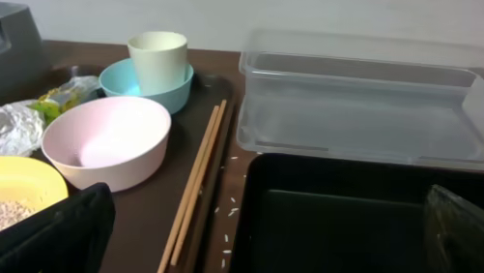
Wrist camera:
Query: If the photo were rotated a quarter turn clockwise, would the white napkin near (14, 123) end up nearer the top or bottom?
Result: top
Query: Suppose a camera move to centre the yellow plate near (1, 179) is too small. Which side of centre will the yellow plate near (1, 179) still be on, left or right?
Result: left
